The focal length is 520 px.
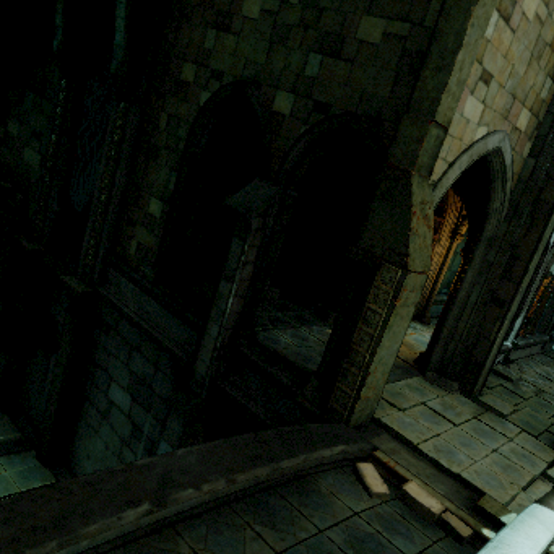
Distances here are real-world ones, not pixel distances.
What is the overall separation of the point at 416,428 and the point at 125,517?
5942 millimetres

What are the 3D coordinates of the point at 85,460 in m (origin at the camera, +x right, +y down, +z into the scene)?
(-5.31, 5.29, 15.57)

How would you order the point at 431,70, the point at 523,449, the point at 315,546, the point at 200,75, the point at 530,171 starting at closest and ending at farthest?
1. the point at 315,546
2. the point at 431,70
3. the point at 523,449
4. the point at 530,171
5. the point at 200,75

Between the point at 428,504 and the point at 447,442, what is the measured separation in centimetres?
220

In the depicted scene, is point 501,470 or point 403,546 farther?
point 501,470

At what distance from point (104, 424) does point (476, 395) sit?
9979 millimetres

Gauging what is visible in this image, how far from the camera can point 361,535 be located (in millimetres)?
6332

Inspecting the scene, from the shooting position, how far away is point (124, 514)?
5235 millimetres

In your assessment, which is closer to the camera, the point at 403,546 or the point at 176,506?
the point at 176,506

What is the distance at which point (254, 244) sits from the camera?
10.8m

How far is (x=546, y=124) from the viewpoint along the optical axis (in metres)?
10.7

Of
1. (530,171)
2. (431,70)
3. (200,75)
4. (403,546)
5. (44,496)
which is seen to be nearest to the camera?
(44,496)

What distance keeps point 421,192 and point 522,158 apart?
3.92 meters

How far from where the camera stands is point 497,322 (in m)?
11.4

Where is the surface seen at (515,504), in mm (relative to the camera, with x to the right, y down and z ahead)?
(3983, 3802, 7921)

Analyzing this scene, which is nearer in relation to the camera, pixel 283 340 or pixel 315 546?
pixel 315 546

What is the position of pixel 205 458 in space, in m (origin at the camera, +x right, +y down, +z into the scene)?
(-0.82, 2.23, 6.40)

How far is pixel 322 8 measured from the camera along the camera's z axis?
9.98 meters

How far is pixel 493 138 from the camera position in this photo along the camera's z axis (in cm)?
944

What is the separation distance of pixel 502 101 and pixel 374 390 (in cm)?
582

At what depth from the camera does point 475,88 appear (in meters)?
8.48

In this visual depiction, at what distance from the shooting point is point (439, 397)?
11.2 metres

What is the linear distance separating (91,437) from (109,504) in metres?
10.9
